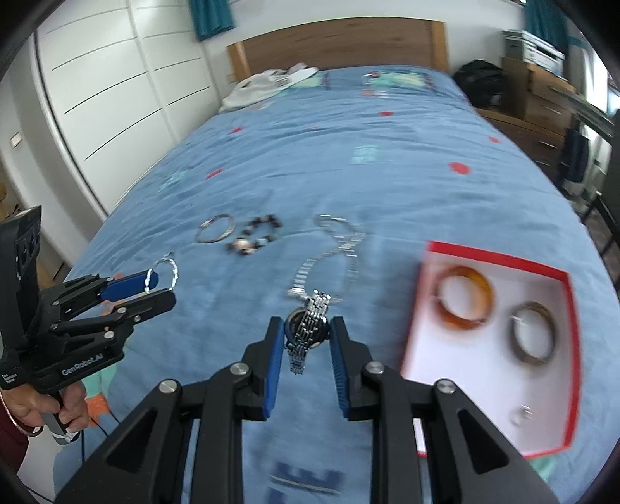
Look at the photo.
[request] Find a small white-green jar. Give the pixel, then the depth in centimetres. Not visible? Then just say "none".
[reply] none
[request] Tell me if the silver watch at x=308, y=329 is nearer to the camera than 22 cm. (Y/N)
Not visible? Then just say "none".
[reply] Y
